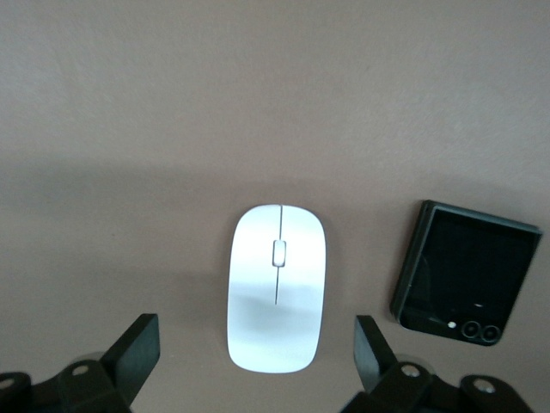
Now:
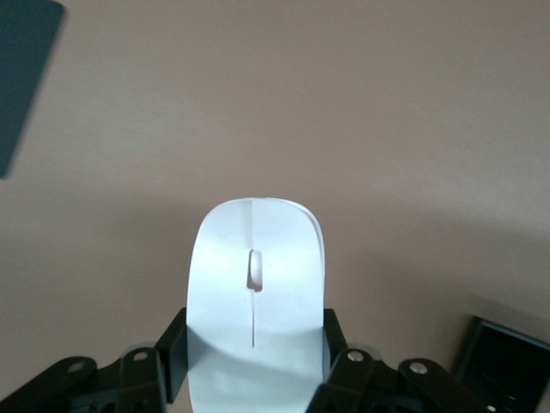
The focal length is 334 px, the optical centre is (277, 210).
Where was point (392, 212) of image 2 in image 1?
[288, 52]
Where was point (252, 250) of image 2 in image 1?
moved
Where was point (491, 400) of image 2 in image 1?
[453, 313]
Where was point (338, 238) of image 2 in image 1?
[207, 108]
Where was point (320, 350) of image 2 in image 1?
moved
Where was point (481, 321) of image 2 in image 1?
[435, 206]
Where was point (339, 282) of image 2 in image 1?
[218, 179]
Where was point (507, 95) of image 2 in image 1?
out of view
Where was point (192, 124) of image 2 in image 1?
out of view
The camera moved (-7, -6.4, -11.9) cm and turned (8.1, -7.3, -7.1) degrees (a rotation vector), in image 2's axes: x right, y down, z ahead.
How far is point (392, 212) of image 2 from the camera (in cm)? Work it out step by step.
In image 1: (288, 52)
Lens distortion: small
Without the rotation = (288, 52) rotated by (-8.1, 7.3, 7.1) degrees = (345, 110)
Parallax in y = 110 - 212 = -102 px
Pixels from centre = 110 - 210 = -100 px
Depth = (focal length * move down - pixels from centre * move ahead) / parallax = (334 * (-6.4) - (-100) * (-11.9)) / (-102) = (-2137.6 - 1190) / (-102) = -3327.6 / (-102) = 32.6 cm
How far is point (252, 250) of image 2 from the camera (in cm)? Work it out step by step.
In image 1: it moved, so can't triangulate
Depth by eye: about 13.7 cm
